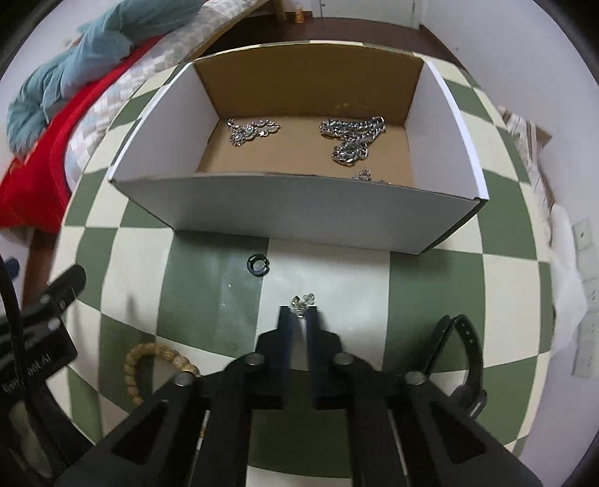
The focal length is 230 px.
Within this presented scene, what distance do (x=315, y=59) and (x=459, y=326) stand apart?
201 millimetres

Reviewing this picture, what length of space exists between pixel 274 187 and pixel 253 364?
6.4 cm

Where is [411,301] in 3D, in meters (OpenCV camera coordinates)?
(0.069, 0.028, 0.125)

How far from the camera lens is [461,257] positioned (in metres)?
0.128

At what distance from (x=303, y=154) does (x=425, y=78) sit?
0.359ft

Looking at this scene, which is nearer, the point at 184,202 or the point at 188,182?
the point at 188,182

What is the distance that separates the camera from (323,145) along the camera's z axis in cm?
16.2

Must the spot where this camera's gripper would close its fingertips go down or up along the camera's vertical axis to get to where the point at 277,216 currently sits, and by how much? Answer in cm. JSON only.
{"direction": "up", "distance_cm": 5.5}

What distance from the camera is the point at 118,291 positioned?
14.8cm

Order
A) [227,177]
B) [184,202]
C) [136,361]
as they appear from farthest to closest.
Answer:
[136,361] > [184,202] > [227,177]

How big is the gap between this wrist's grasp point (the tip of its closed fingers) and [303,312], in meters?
0.004

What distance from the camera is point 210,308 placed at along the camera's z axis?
13.7cm

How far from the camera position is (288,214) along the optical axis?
107 mm

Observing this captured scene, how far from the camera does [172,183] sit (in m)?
0.089

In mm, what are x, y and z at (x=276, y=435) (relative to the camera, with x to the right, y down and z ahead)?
(-13, 111, 110)

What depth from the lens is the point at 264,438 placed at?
11.0 cm

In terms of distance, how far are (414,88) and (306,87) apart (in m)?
0.084

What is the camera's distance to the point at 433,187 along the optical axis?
0.112 meters

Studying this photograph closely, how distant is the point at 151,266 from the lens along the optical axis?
5.93 inches

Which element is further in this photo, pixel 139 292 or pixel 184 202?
pixel 139 292

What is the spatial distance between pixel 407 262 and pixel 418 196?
0.224 ft

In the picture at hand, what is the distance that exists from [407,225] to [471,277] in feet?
0.257

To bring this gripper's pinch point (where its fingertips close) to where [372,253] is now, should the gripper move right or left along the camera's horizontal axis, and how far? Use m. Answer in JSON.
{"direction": "right", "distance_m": 0.045}

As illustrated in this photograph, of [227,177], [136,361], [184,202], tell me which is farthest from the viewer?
[136,361]

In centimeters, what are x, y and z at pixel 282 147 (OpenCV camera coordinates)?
(-1.2, -8.3, 16.5)

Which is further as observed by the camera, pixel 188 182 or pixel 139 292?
pixel 139 292

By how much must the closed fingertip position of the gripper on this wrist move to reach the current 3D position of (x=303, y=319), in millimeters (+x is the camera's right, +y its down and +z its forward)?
(2, 1, 1)
